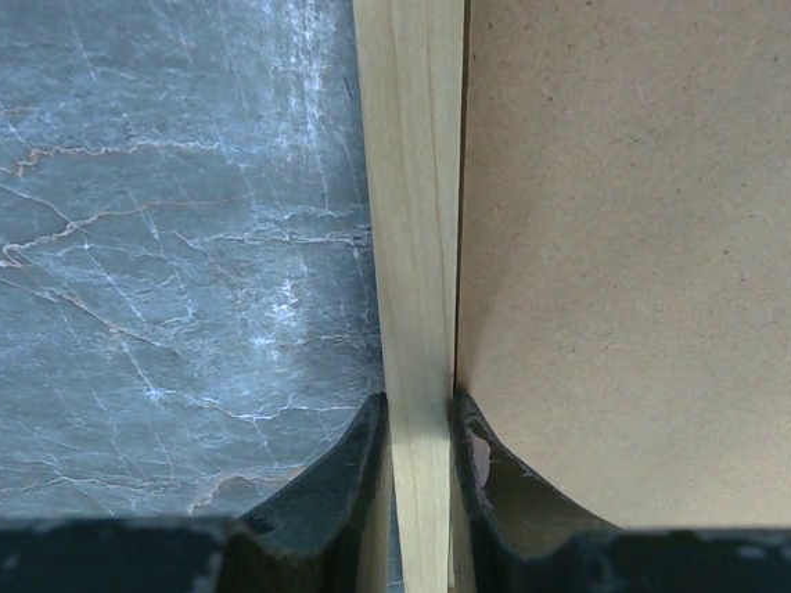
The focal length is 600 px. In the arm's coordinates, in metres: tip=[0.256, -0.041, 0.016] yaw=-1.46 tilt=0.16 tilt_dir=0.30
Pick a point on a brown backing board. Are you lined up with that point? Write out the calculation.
Brown backing board: at (732, 335)
Going straight down, the gripper lands at: (421, 406)
Offset right in the picture ≈ 0.071 m
Offset up in the picture ≈ 0.022 m
Picture right, in the arm's axes = (cos(yaw), sin(yaw)) = (cos(-1.46), sin(-1.46)) = (0.111, -0.994)
Picture up, in the arm's axes = (-sin(yaw), cos(yaw)) = (0.994, 0.111)
Move = offset right · picture right + offset up · picture up = 0.071 · (0.111, -0.994) + 0.022 · (0.994, 0.111) = (0.030, -0.068) m
Goal = tip + move = (0.256, -0.041) + (0.030, -0.068) = (0.286, -0.109) m
Length of the move = √(0.030² + (-0.068)²) = 0.074 m
Lined up (within 0.02 m)? 0.074 ≥ 0.02, so no
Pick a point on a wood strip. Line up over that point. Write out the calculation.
Wood strip: at (409, 31)
Going straight down, the gripper lands at: (421, 406)
Offset right in the picture ≈ 0.000 m
Offset up in the picture ≈ 0.088 m
Picture right, in the arm's axes = (cos(yaw), sin(yaw)) = (cos(-1.46), sin(-1.46)) = (0.111, -0.994)
Picture up, in the arm's axes = (-sin(yaw), cos(yaw)) = (0.994, 0.111)
Move = offset right · picture right + offset up · picture up = 0.000 · (0.111, -0.994) + 0.088 · (0.994, 0.111) = (0.087, 0.010) m
Goal = tip + move = (0.256, -0.041) + (0.087, 0.010) = (0.343, -0.031) m
Length of the move = √(0.087² + 0.010²) = 0.088 m
Already lined up (within 0.02 m)? 0.088 ≥ 0.02, so no
